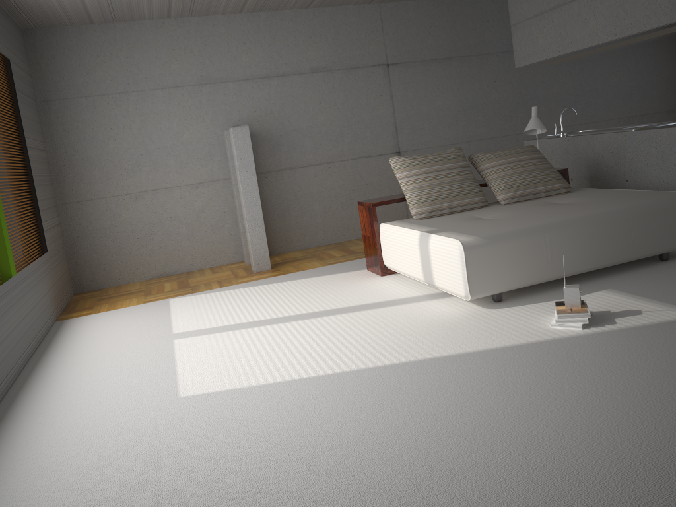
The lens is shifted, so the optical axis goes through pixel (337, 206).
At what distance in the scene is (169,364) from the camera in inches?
156

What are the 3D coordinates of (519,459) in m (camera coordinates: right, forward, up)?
(0.70, 2.25, -0.98)

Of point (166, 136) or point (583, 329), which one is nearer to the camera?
point (583, 329)

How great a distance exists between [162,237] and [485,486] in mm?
5893

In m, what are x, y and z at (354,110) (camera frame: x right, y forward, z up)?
(0.23, 7.95, 1.31)

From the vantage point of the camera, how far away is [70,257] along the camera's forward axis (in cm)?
700

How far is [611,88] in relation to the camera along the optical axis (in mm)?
9191

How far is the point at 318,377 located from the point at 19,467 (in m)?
1.54

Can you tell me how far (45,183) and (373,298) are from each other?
4.00 metres

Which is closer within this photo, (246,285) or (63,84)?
(246,285)

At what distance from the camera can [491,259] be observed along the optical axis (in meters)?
4.13

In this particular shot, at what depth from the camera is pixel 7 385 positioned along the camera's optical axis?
3.90 meters

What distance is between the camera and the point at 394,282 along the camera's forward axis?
17.5ft

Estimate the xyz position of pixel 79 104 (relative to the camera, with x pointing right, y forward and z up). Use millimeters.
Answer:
(-3071, 6934, 1214)

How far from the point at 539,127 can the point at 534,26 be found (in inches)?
67.2

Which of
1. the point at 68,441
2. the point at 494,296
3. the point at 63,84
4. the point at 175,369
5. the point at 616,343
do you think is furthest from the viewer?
the point at 63,84

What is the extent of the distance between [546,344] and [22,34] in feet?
21.1

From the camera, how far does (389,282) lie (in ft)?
17.5

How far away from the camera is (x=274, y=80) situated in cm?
761

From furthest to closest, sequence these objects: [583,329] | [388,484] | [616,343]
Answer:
[583,329]
[616,343]
[388,484]

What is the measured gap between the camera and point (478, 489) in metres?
2.10

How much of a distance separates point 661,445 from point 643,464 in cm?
16

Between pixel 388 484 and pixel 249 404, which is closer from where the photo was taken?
pixel 388 484
